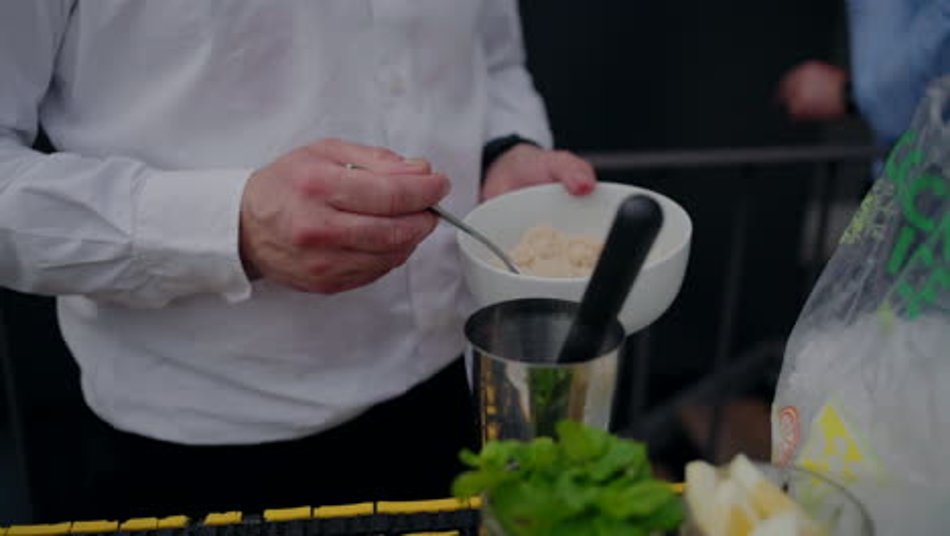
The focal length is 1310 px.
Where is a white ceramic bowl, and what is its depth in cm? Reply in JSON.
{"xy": [583, 222], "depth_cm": 98.9}
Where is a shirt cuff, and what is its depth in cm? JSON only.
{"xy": [191, 232], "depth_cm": 84.6}
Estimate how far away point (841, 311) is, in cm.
76.8
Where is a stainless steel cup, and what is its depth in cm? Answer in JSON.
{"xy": [536, 370], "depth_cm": 69.1}
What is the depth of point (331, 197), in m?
0.81
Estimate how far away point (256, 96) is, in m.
0.90
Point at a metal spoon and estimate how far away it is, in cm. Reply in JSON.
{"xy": [469, 232], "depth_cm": 89.0}
